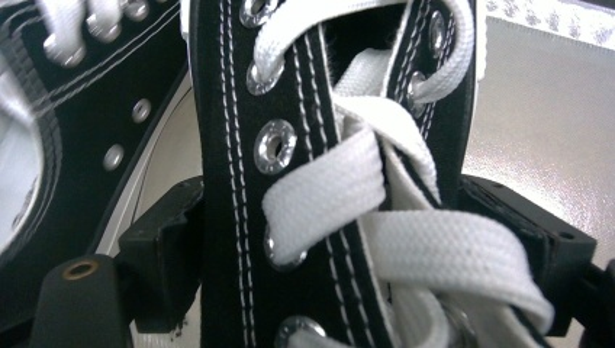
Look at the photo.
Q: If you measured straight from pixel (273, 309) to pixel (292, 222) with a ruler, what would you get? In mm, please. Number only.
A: 18
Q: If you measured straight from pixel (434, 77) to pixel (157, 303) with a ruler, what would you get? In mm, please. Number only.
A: 79
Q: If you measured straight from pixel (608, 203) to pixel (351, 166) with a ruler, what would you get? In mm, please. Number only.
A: 195
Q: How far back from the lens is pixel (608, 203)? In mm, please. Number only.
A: 171
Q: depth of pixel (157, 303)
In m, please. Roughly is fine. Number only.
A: 0.07
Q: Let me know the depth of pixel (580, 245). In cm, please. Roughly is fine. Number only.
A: 6
